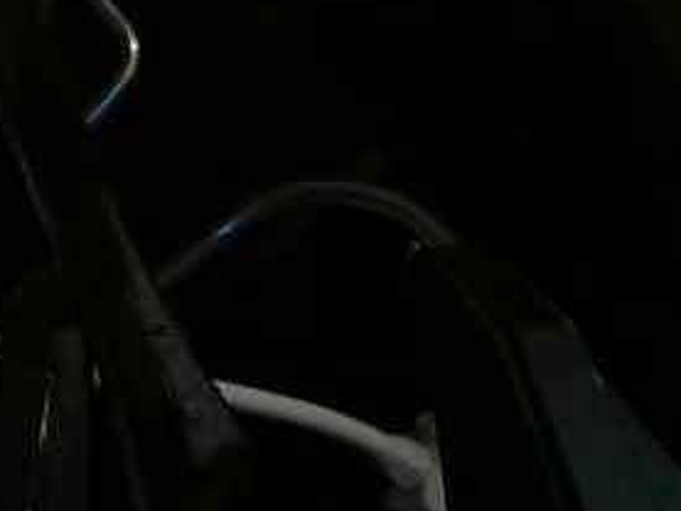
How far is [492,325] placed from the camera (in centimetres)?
9.2

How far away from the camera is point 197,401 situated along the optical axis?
0.100 metres

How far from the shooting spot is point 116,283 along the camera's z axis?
9.3 centimetres

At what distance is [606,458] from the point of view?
0.081 metres

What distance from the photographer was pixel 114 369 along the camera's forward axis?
95mm

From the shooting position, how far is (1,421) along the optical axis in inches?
3.15

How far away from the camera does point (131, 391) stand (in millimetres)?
96

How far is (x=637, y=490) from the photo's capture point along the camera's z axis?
80 millimetres
